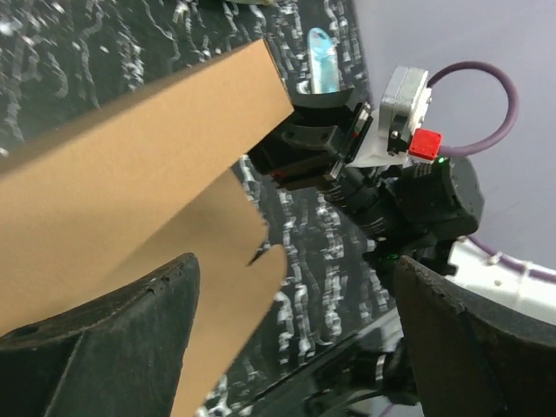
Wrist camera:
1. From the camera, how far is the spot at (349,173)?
It's roughly 319 mm from the lens.
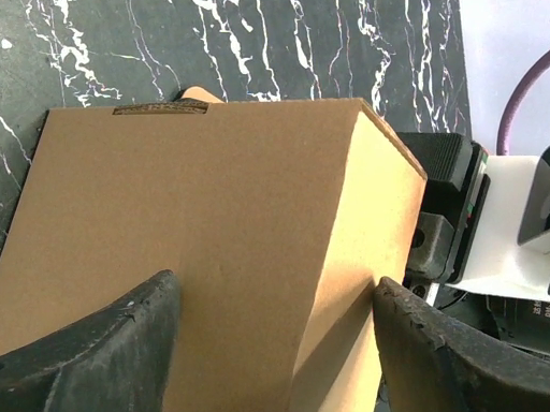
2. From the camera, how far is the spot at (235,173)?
It's roughly 146 mm from the lens.
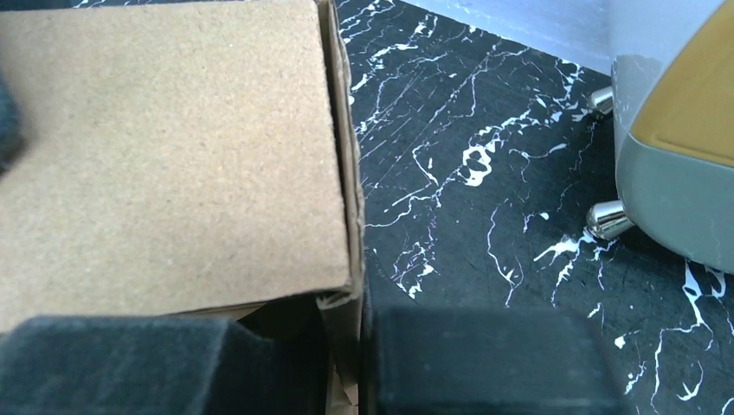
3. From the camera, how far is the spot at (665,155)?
It's roughly 174 mm from the lens.
